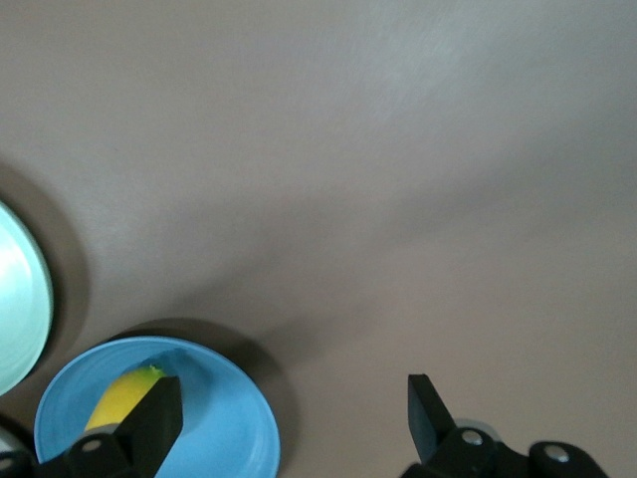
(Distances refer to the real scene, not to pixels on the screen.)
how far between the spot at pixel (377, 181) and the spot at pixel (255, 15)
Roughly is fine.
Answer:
14 cm.
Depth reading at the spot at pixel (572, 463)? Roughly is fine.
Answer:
9 cm.
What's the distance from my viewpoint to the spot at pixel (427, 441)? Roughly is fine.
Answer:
12 cm.
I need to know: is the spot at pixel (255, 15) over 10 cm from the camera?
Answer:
Yes.
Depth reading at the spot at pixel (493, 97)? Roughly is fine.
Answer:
28 cm.
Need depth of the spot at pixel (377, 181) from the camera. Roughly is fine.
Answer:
29 cm.
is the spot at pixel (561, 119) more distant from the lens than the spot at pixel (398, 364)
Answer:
No.
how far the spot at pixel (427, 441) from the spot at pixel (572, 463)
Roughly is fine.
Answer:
4 cm.
